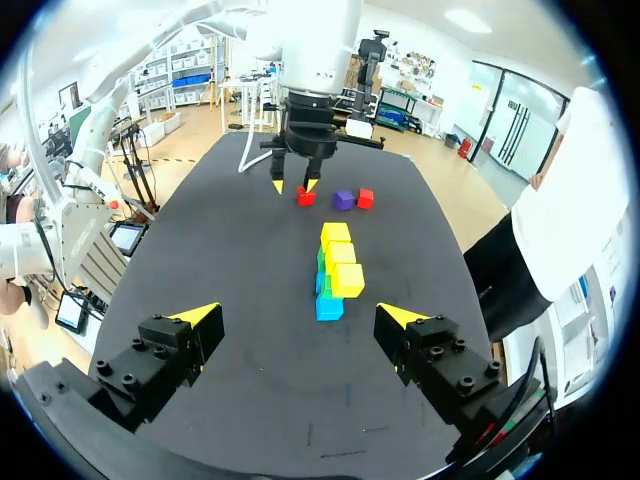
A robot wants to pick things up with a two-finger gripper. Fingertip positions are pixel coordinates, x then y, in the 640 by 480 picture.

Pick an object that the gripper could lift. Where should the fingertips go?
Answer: [[352, 199], [374, 203]]

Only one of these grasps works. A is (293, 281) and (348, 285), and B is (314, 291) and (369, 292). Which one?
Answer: B

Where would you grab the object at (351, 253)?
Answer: [[307, 265], [364, 269]]

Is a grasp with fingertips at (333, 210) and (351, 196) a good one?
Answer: Yes

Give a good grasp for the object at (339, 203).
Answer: [[332, 192], [352, 215]]

